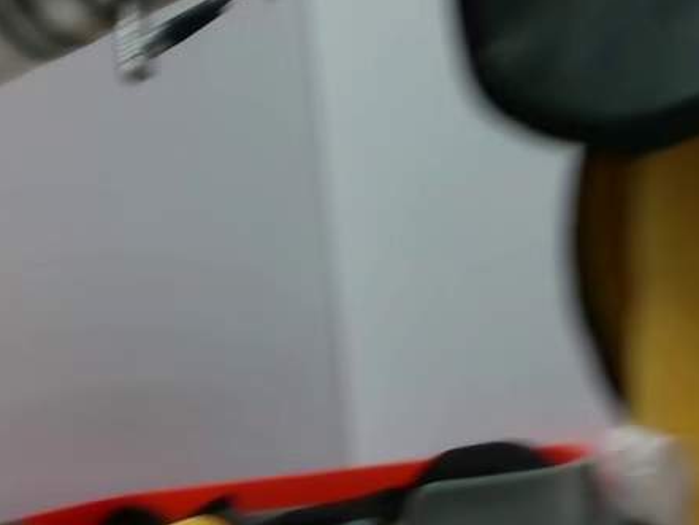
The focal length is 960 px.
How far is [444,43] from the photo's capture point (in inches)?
30.18

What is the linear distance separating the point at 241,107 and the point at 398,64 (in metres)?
0.151

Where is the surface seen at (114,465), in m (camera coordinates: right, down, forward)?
(-0.183, 0.159, 0.766)

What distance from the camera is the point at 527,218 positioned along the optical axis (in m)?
0.712

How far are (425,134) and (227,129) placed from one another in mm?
183

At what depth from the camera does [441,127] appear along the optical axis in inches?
30.70

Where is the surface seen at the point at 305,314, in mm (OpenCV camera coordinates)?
(-40, 48, 877)

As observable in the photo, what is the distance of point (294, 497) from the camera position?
2.387 feet

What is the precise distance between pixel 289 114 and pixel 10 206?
0.875ft

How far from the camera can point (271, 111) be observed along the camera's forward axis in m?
0.883

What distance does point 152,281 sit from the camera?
803 mm

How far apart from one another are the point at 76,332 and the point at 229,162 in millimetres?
200

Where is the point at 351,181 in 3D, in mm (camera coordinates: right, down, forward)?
(1, -74, 880)

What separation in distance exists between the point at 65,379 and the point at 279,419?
0.624 feet

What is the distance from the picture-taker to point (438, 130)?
784mm

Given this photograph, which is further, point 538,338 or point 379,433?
point 379,433

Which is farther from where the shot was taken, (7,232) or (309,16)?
(309,16)

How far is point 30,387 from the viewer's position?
739 mm

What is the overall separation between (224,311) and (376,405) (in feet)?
0.522

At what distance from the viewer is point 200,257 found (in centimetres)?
82.9
